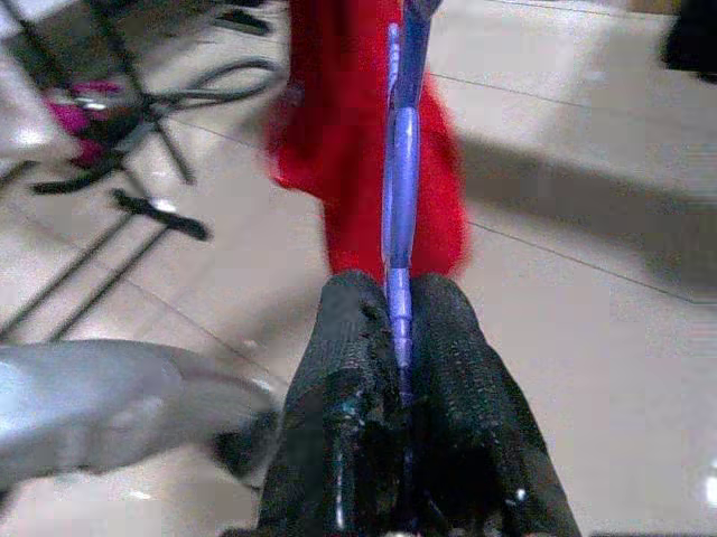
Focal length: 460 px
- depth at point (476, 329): 8 cm.
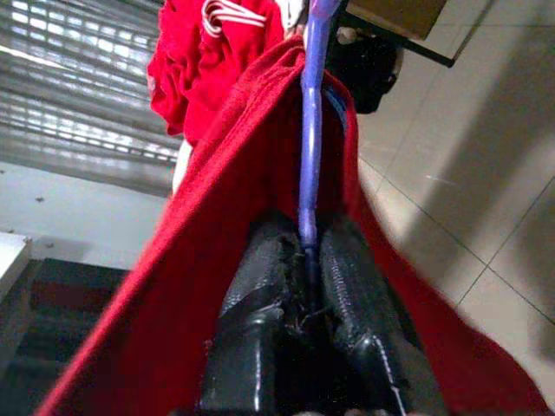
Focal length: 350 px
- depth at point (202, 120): 43 cm.
